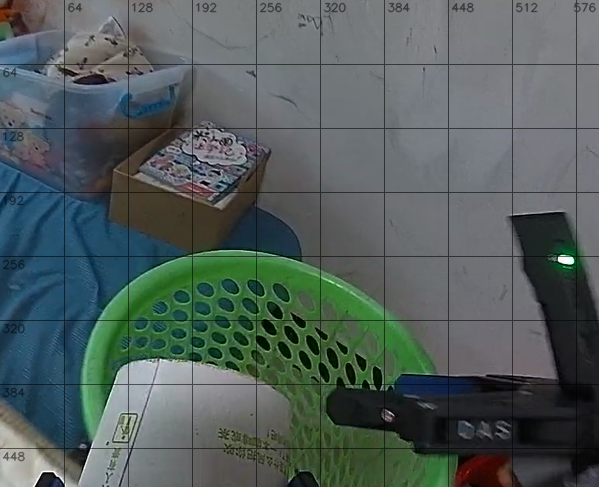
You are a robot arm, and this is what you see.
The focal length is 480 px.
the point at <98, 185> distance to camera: 84.5 cm
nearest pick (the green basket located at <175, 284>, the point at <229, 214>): The green basket located at <175, 284>
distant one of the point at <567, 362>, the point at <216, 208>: The point at <216, 208>
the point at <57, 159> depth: 82.5 cm
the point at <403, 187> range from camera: 89.1 cm
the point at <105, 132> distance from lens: 79.7 cm
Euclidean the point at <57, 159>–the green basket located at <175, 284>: 62.0 cm
